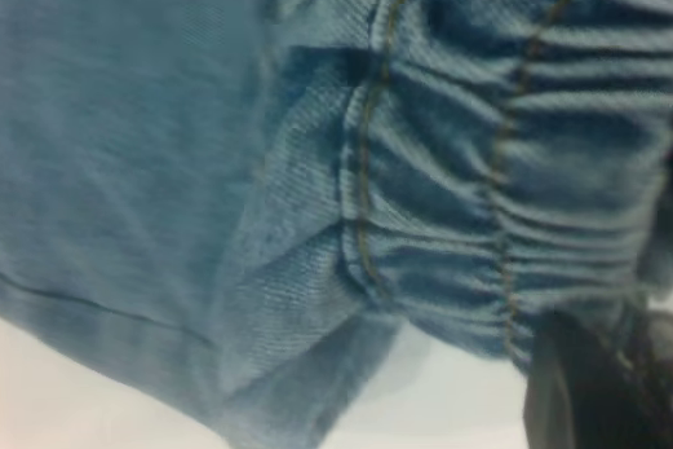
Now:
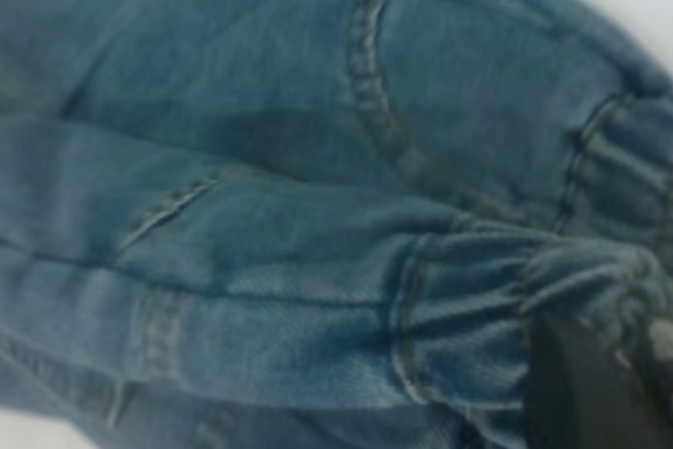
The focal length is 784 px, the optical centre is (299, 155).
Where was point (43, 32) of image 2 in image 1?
out of view
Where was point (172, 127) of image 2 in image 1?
out of view
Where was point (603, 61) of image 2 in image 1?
out of view
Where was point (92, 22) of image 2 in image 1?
out of view
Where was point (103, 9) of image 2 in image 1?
out of view
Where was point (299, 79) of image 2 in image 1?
out of view
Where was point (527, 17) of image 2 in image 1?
out of view
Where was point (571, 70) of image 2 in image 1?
out of view
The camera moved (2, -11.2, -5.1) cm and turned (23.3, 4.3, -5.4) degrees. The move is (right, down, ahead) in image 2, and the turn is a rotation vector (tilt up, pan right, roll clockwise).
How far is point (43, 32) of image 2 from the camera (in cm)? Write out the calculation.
Match in image 1: out of view, so can't triangulate
Estimated depth ≈ 34.5 cm
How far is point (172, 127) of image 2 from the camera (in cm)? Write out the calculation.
Match in image 1: out of view, so can't triangulate
Estimated depth ≈ 30.9 cm
